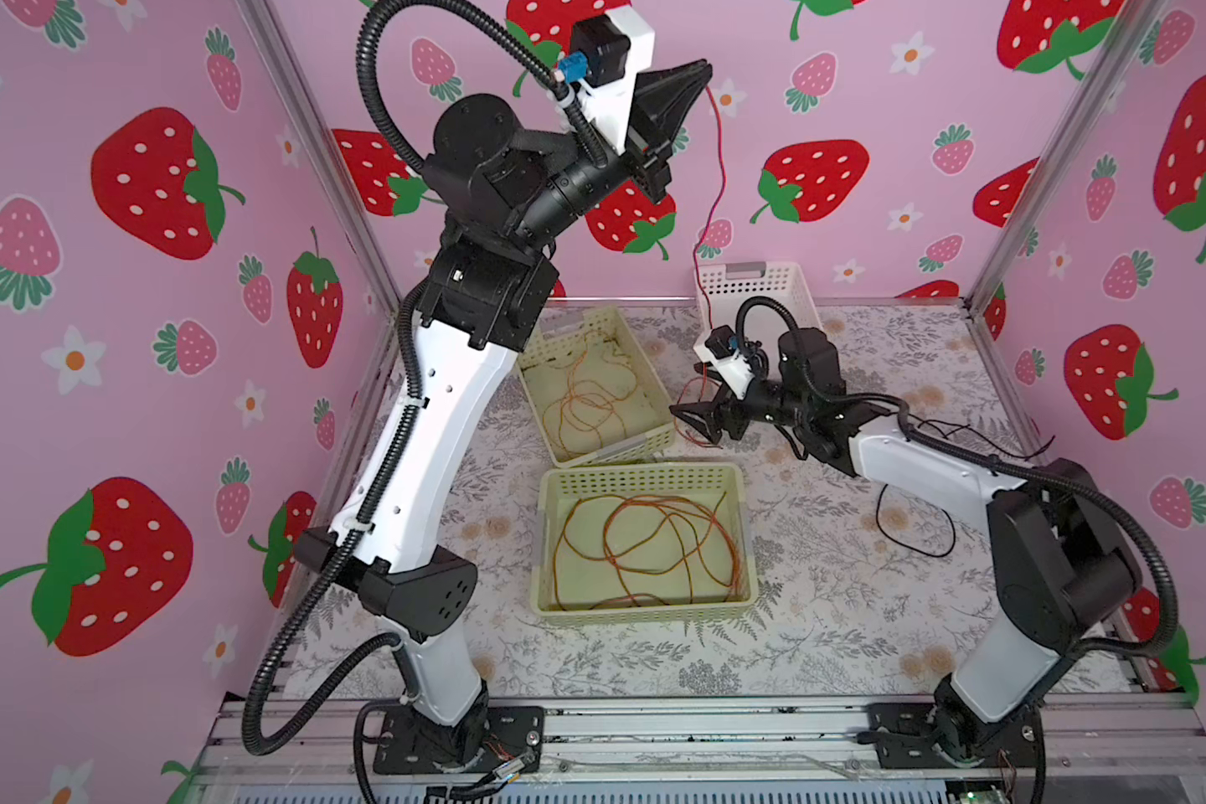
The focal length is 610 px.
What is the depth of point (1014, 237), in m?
1.12
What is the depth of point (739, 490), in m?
0.88
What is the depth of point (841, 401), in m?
0.72
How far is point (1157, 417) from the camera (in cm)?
83.8
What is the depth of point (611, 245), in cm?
116.7
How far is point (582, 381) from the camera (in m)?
1.12
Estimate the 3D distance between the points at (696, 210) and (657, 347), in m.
0.26
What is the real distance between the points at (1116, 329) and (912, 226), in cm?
38.1
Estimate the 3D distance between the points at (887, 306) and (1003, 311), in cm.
21.7
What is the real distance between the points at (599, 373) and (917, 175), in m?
0.66
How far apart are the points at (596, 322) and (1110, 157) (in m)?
0.85
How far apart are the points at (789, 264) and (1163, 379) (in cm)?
60.0
